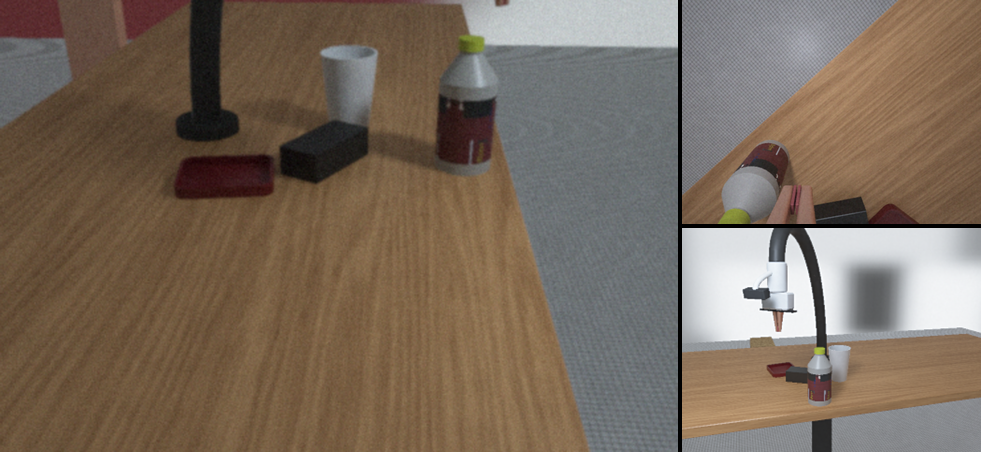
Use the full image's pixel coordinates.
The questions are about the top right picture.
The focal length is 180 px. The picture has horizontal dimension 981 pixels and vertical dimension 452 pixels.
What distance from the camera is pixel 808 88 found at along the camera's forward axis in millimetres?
306

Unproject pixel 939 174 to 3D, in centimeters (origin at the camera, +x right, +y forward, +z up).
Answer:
(20.6, 36.3, -12.2)

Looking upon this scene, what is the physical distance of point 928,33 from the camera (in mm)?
304

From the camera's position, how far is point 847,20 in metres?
1.134

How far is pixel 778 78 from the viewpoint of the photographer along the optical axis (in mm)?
1170

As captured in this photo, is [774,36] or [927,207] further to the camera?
[774,36]

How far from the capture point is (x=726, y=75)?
1136 mm

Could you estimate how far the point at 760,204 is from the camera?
0.655ft

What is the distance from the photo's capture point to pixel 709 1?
1036 mm

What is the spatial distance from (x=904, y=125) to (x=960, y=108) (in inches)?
3.98

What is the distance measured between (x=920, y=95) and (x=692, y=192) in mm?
469

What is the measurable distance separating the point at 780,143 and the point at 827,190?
5.24 inches

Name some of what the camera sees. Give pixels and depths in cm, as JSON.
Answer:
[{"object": "box", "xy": [841, 212], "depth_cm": 32.7}, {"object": "bottle", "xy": [755, 184], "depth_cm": 20.5}]

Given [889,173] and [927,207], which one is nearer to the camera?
[889,173]

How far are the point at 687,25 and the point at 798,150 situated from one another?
1.280 meters

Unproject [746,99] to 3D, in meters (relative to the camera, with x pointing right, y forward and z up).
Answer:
(-0.587, 1.182, 0.084)

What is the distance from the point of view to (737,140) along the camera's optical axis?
1.236m

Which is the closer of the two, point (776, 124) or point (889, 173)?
point (776, 124)
